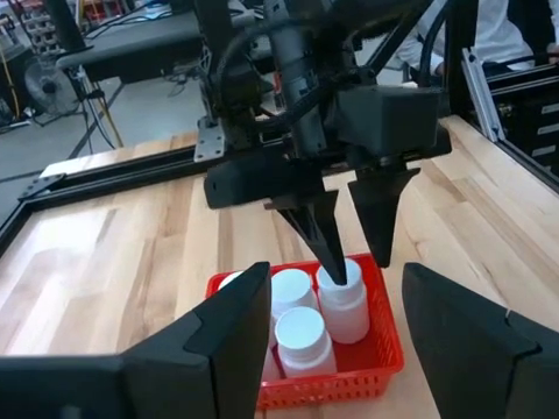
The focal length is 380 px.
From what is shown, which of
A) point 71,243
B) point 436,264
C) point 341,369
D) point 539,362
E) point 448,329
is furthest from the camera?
point 71,243

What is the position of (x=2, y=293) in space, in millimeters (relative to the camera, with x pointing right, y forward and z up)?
(-361, 511, -111)

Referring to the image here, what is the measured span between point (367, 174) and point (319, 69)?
8.0 centimetres

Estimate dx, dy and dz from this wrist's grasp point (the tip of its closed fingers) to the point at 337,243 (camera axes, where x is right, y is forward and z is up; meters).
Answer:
(0.025, 0.165, -0.005)

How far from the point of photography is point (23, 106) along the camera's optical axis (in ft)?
11.48

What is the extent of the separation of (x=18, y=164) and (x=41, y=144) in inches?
13.70

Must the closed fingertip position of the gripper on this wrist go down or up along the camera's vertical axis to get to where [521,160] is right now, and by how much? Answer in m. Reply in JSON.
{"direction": "up", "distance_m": 0.099}

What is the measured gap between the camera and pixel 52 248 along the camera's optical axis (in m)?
0.58

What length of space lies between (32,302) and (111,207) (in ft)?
0.68

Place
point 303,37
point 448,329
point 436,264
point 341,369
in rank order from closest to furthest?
point 448,329
point 303,37
point 341,369
point 436,264

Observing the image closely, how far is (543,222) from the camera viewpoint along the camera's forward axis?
45.1 centimetres

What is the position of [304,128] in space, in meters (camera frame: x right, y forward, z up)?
(0.017, 0.251, 0.054)

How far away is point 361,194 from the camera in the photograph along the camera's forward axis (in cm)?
29.1

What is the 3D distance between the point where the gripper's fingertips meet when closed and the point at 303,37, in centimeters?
19.6

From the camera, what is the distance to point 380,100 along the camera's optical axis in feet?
0.65

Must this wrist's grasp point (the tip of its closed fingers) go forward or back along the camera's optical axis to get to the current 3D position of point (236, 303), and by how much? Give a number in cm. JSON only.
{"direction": "back", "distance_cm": 2.9}

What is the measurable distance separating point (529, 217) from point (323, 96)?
1.234 feet

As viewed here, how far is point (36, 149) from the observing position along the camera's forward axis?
3182 millimetres

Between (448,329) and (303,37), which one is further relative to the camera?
(303,37)

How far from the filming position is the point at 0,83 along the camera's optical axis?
11.071 feet

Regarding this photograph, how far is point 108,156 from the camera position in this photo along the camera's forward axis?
819 mm

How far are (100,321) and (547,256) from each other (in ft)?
1.69

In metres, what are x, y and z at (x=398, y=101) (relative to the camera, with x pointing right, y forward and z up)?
(0.064, 0.197, 0.057)

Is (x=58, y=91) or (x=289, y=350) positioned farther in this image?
(x=58, y=91)

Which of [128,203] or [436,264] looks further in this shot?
[128,203]

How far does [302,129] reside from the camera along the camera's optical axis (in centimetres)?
25.2

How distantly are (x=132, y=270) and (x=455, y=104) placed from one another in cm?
65.5
